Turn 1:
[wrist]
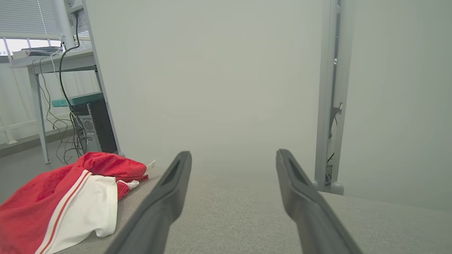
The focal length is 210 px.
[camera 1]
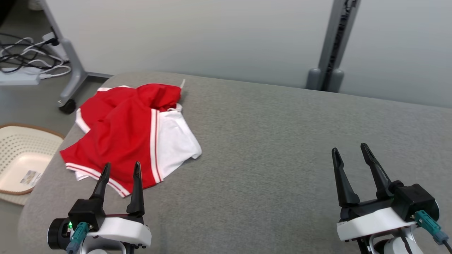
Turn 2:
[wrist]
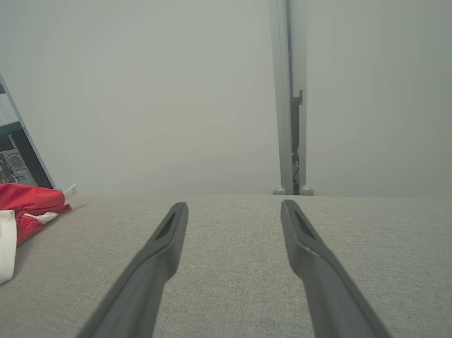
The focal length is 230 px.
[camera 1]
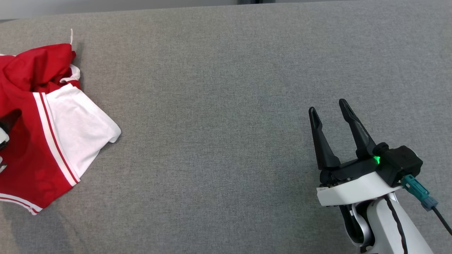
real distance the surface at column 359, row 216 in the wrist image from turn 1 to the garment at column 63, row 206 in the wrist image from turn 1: 0.487 m
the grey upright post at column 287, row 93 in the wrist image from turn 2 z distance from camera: 0.564 m
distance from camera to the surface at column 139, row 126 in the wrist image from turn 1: 0.977 m
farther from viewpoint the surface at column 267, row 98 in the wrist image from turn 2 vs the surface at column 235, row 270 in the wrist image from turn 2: the surface at column 267, row 98 in the wrist image from turn 2
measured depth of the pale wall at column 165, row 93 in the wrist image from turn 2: 0.650 m
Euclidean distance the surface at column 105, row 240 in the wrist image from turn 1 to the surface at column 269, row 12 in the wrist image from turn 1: 0.646 m
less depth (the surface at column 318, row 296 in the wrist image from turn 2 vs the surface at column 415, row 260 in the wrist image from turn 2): the surface at column 318, row 296 in the wrist image from turn 2
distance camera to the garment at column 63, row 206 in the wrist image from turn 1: 0.353 m
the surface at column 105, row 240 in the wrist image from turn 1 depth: 0.327 m
